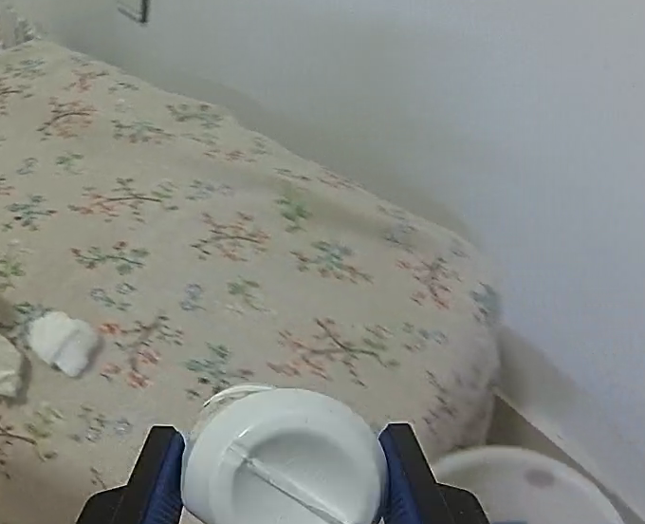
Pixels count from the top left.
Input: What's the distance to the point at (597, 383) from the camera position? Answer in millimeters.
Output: 568 mm
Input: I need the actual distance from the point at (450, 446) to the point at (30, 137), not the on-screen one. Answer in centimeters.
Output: 42.4 cm
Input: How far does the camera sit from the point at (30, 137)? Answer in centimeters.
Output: 46.0 cm
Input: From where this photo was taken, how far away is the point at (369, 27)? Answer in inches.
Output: 22.8 in
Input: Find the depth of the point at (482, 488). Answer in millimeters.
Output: 370 mm
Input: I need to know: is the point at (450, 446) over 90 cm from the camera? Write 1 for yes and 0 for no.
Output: 0
